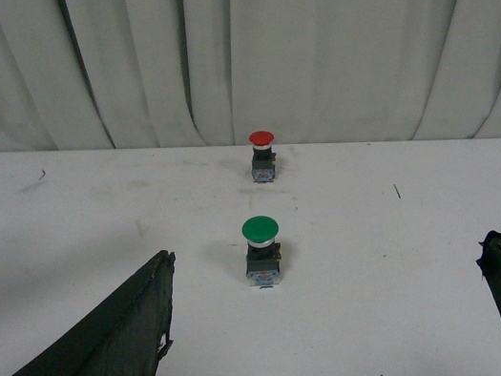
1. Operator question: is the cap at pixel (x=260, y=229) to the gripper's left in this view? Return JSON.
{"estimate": true}
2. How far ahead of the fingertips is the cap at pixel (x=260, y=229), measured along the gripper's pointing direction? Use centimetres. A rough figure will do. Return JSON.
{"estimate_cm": 24}
